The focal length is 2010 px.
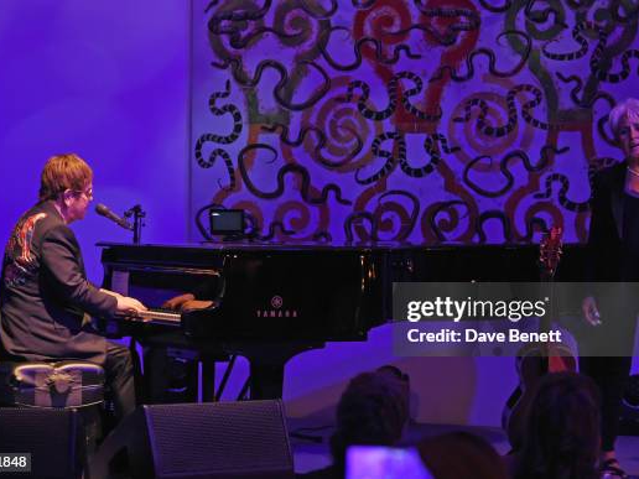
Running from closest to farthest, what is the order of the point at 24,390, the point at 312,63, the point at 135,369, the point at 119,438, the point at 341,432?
the point at 341,432 → the point at 119,438 → the point at 24,390 → the point at 135,369 → the point at 312,63

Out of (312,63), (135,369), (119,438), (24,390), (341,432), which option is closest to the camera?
(341,432)

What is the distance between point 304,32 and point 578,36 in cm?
153

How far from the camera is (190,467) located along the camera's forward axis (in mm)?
4243

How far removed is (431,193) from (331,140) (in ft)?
2.09

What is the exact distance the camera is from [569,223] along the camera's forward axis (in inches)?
435

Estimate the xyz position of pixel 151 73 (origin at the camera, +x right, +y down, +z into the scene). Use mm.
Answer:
(-951, -940, 11385)

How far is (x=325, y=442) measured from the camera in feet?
33.8

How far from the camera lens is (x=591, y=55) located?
10942mm

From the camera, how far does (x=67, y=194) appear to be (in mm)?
7666

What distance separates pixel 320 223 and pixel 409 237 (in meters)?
0.51

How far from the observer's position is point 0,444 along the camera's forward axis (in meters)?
4.20

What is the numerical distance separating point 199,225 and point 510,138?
182cm

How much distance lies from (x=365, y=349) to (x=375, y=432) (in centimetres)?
798

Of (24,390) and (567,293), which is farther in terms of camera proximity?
(567,293)

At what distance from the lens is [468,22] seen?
1106cm

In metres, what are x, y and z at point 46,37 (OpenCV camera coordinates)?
(-1.54, -1.14, 11.36)

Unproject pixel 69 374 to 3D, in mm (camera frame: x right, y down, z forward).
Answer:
(-906, 490, 7295)

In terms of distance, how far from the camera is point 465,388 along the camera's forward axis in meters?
11.3

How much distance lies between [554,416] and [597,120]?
7.05m

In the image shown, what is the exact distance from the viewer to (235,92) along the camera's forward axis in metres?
11.3

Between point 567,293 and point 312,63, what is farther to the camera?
point 312,63

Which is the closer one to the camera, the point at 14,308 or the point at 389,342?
the point at 14,308
